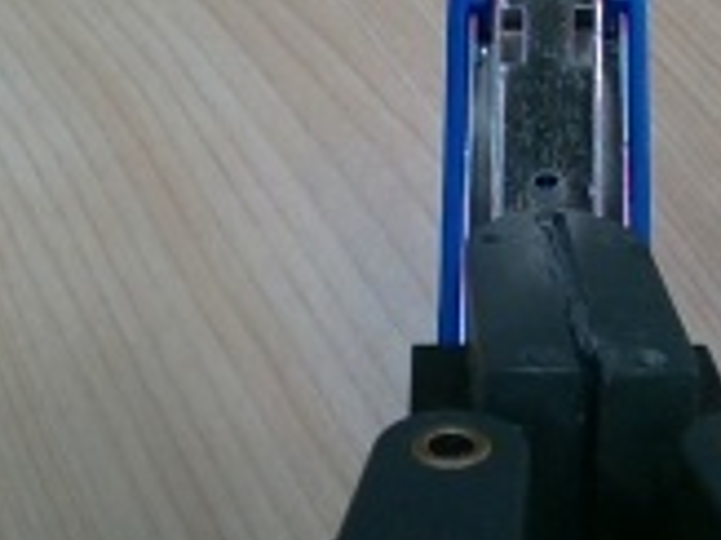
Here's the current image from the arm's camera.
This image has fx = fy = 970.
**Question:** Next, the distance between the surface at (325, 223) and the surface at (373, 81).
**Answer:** 3.7 cm

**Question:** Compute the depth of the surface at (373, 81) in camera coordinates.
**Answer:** 20.6 cm

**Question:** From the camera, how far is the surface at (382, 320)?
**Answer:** 17.5 cm

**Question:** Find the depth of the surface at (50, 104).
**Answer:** 21.7 cm

